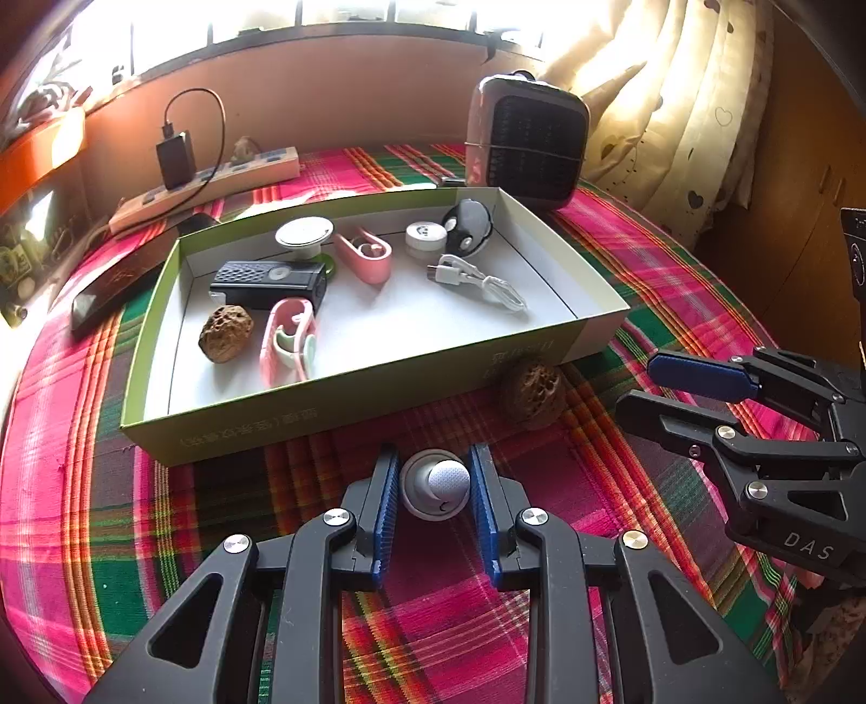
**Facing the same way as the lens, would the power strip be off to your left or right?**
left

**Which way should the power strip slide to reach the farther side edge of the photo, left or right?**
right

